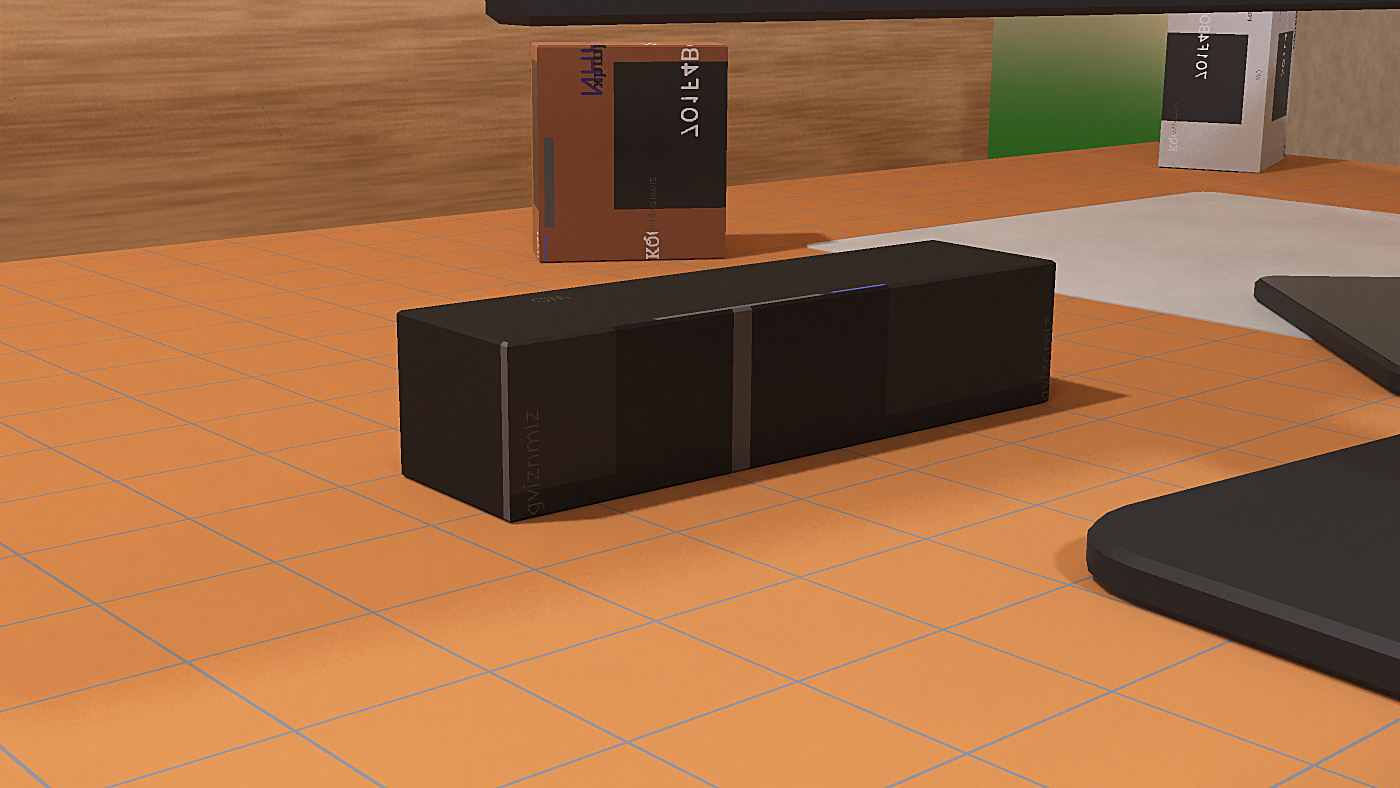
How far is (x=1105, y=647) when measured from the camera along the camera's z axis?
0.329 m

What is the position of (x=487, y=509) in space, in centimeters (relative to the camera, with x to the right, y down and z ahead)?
(-4.7, 2.6, 40.3)

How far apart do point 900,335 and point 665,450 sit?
79 millimetres

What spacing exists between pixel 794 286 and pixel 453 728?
19.3 centimetres

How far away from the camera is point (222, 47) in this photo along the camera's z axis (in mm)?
930

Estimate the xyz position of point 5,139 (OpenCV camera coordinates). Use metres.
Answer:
(-0.332, -0.122, 0.865)

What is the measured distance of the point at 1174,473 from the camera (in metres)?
0.440

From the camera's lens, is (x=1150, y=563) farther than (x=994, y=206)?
No

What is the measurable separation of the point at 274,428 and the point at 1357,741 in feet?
0.945

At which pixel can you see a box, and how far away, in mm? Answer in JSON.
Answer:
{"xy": [628, 151], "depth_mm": 722}

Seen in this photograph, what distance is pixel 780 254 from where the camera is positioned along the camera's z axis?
0.754 metres

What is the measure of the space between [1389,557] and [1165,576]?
4.6 cm

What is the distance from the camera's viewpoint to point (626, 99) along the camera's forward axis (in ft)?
2.354

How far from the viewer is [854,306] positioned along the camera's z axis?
0.452m

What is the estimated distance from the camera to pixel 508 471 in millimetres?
394

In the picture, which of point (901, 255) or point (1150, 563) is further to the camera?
point (901, 255)

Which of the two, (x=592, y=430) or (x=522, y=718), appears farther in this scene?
(x=592, y=430)

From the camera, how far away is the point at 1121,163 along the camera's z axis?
1.094 m
